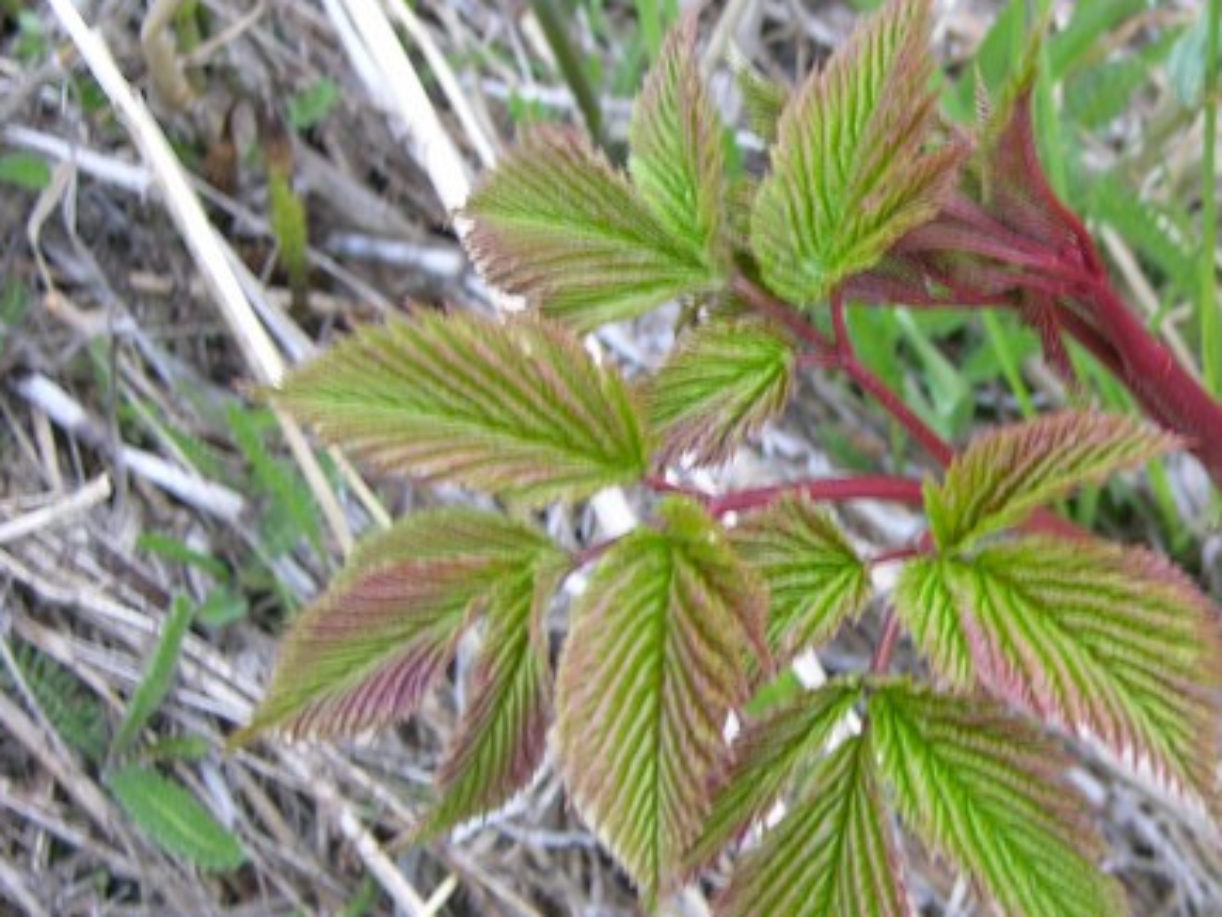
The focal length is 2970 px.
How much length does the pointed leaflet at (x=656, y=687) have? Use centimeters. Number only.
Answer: 5.2
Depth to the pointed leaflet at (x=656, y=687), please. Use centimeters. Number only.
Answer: 41.2
